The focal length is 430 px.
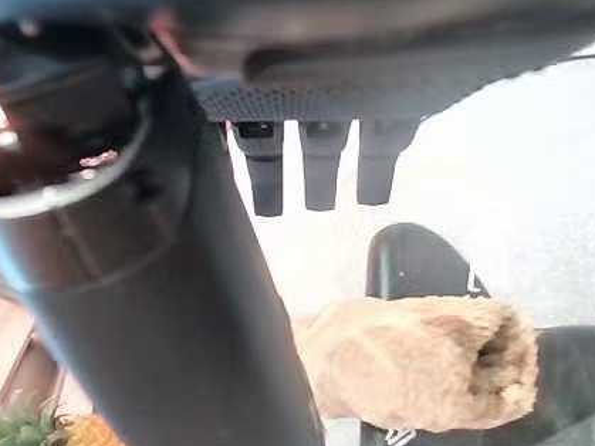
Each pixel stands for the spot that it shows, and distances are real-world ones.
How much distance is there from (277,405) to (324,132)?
0.066 m

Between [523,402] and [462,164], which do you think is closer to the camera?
[523,402]

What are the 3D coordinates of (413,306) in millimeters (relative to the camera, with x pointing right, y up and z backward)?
(72, -51, -265)

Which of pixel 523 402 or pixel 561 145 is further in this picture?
pixel 561 145

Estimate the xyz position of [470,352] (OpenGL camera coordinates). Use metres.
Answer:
(0.096, -0.072, -0.239)

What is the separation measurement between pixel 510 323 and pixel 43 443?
474mm

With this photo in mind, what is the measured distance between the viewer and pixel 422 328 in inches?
9.67

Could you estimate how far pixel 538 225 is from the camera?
675mm

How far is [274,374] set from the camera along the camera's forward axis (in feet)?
0.256

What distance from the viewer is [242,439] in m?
0.077

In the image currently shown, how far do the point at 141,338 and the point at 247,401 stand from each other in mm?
24

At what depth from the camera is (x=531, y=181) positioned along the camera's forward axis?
0.730 m

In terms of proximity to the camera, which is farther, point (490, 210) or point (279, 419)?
point (490, 210)

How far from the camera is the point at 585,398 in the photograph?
473mm

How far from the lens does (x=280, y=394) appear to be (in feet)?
0.262

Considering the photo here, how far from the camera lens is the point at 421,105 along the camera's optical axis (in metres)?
0.069

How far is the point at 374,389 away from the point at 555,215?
54.2 cm
